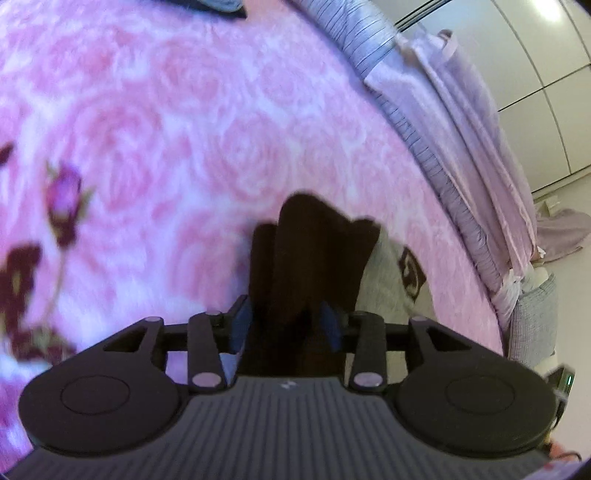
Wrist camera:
Question: Answer this for the image: the point at [437, 233] closer to the camera than the point at [361, 162]?
a: Yes
b: No
Answer: b

Question: Is the point at [202, 356] more distant from the camera than 9.6 cm?
a: No
b: Yes
Answer: a

Question: depth of the point at [274, 250]
a: 19 cm
b: 32 cm
c: 91 cm
d: 54 cm
Answer: a

Question: Need depth of the point at [374, 332] from the camera.
a: 9 cm
b: 4 cm
Answer: a

Question: Estimate the camera's range to the point at [287, 384].
a: 6 cm
b: 3 cm
c: 12 cm
d: 25 cm
Answer: a

